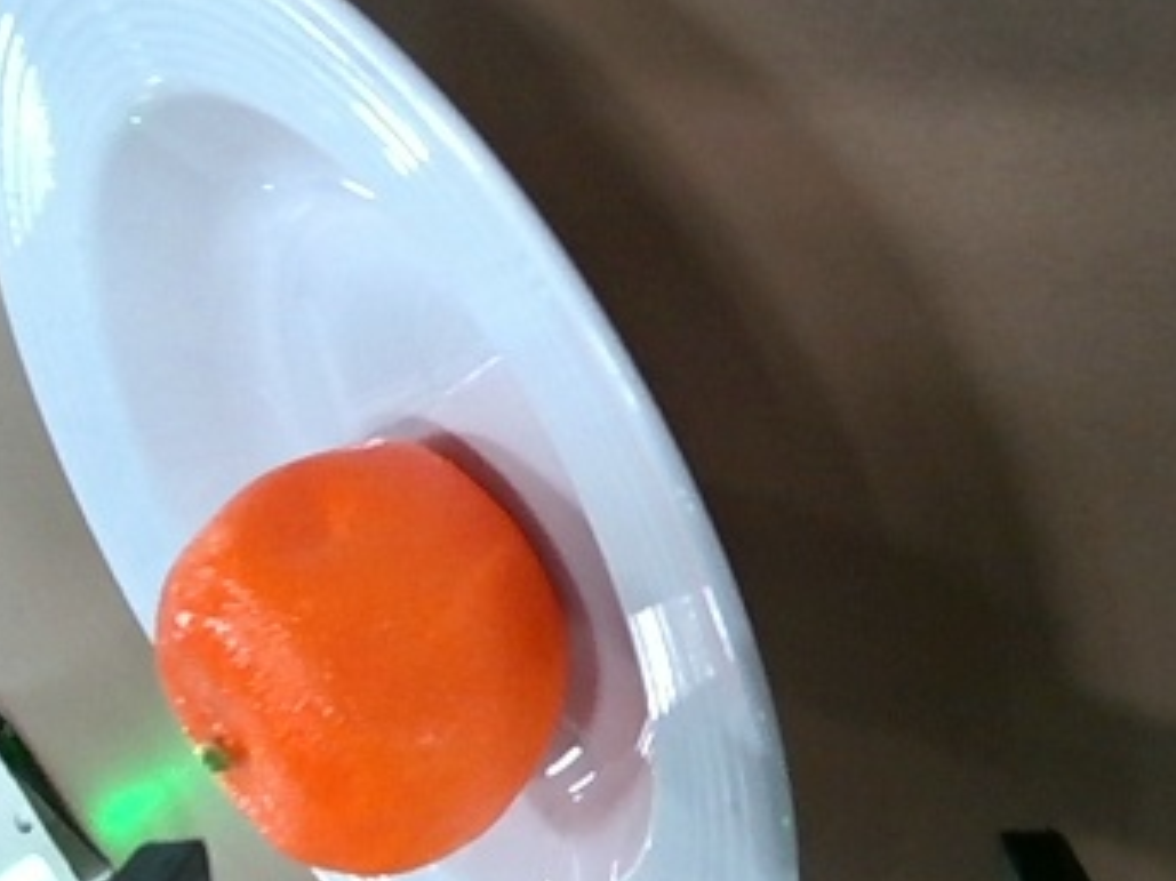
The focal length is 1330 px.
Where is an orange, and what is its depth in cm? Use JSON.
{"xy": [365, 649], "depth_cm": 20.5}
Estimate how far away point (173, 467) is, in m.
0.287
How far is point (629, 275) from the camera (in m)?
0.195
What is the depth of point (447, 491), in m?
0.224
